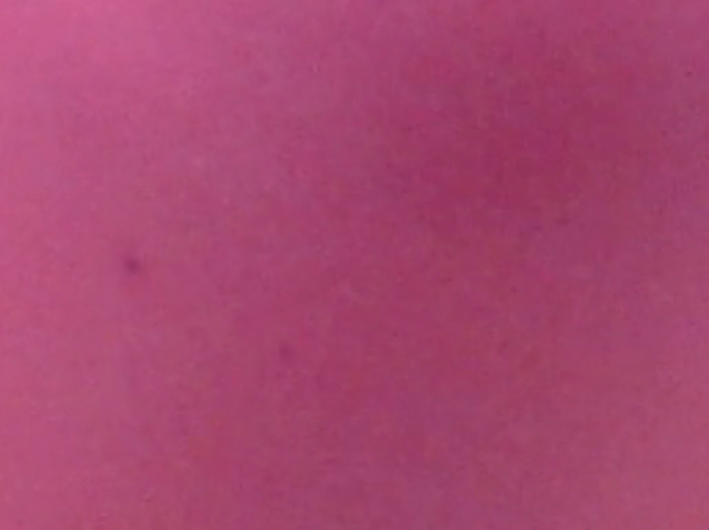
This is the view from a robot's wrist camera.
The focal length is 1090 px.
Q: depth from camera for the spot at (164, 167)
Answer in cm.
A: The camera is 7 cm from the spot at (164, 167).
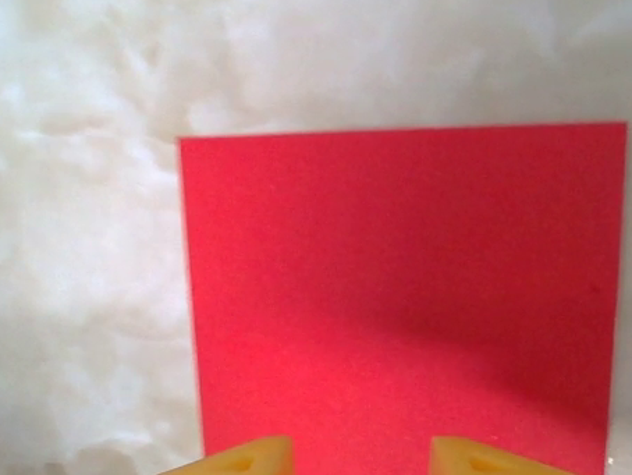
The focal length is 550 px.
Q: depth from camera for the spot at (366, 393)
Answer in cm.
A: The camera is 12 cm from the spot at (366, 393).
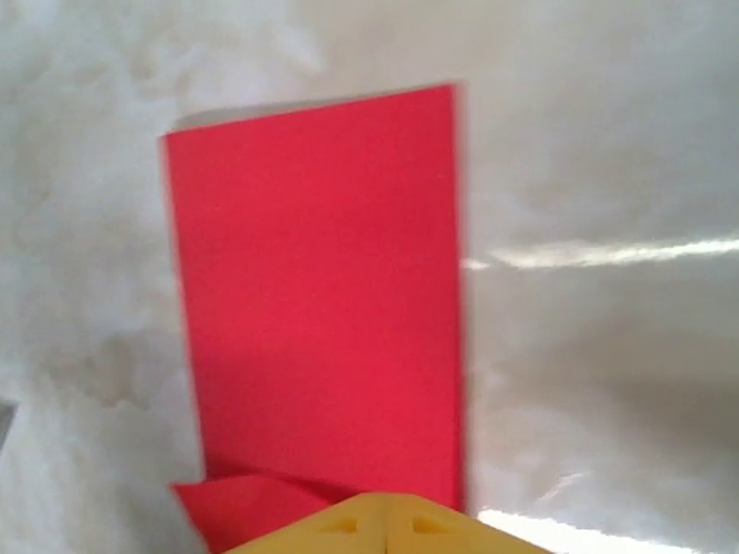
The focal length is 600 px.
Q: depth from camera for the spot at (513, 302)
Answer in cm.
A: The camera is 11 cm from the spot at (513, 302).
